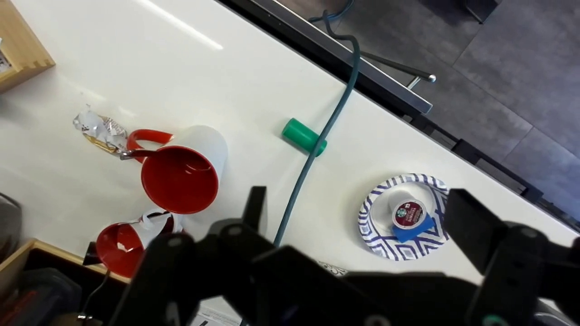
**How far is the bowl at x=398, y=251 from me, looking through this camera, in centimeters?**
54 cm

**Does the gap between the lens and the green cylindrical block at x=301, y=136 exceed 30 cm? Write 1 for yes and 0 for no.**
1

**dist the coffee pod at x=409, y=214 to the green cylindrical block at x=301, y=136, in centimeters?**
20 cm

